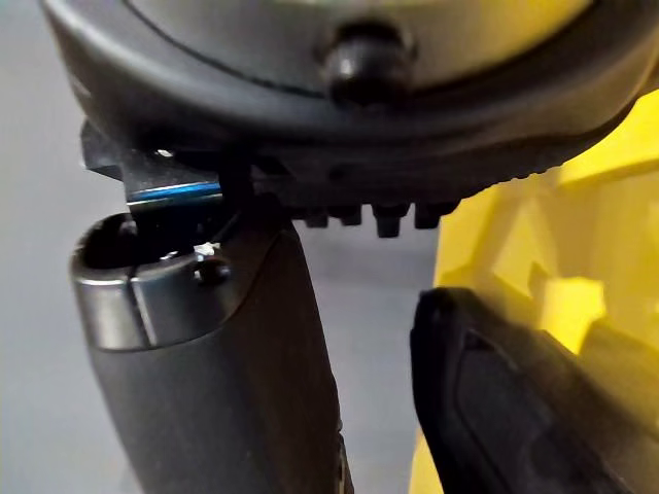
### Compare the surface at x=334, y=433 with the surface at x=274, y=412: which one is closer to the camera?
surface at x=274, y=412

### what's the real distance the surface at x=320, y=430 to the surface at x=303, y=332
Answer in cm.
2.5

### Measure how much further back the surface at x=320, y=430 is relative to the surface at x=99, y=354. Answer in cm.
2.3

